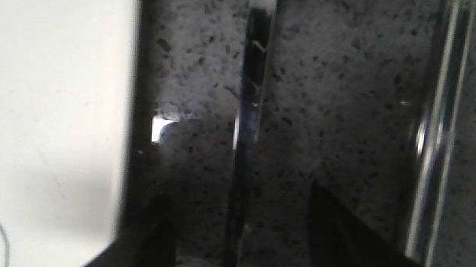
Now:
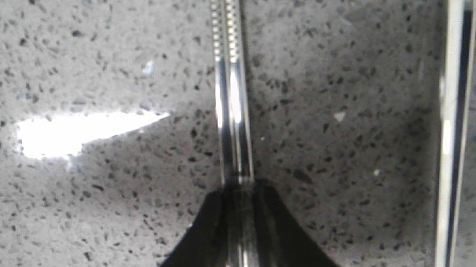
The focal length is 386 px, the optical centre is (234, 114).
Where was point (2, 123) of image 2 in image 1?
[214, 38]
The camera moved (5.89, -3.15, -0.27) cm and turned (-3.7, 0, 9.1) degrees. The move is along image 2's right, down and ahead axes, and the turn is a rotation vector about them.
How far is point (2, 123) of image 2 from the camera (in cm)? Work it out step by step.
Match in image 1: (214, 38)
Lens distortion: small
With the camera's turn undone = (214, 38) rotated by (3.7, 0, -9.1) degrees = (200, 16)
Disparity in x = 200 - 2 = 198 px
Pixels from centre = 200 - 234 = -34 px
Depth = (focal length × move right - pixels from centre × move ahead) / disparity = (386 × 5.89 - (-34) × (-0.27)) / 198 = (2273.54 - 9.18) / 198 = 2264.36 / 198 = 11.4 cm
